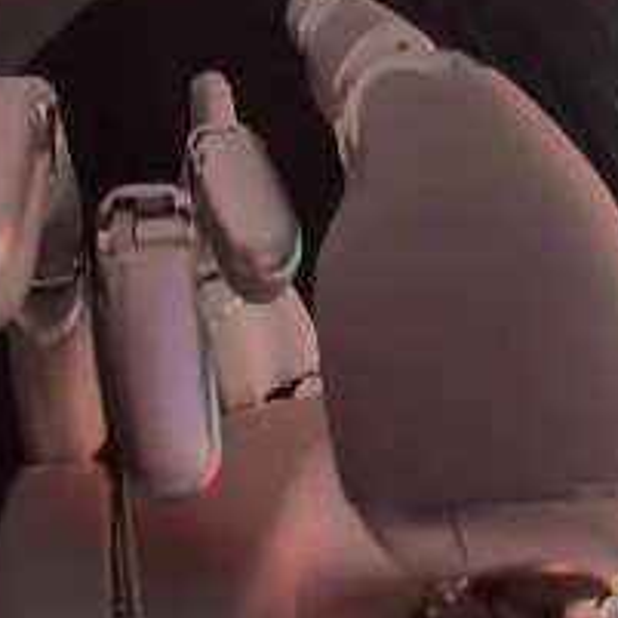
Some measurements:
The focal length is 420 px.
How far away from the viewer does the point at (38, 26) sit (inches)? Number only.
7.5
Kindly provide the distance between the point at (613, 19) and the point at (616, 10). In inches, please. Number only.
3.9
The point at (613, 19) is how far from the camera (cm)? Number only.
127.3
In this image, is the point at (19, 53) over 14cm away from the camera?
Yes.
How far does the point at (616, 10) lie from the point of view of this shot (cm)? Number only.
130.4
